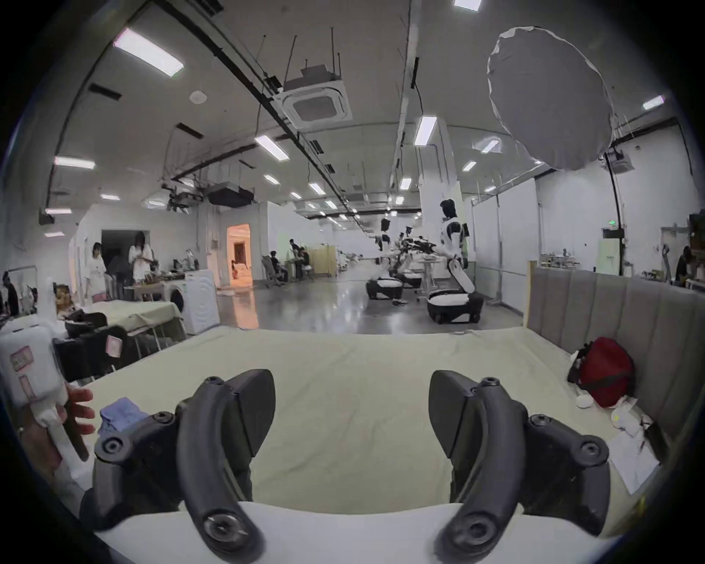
the point at <284, 212> depth	7.49 m
deeper of the point at <415, 144> and the point at <494, 355>	the point at <415, 144>
the point at <297, 167> distance from viewpoint	6.96 m
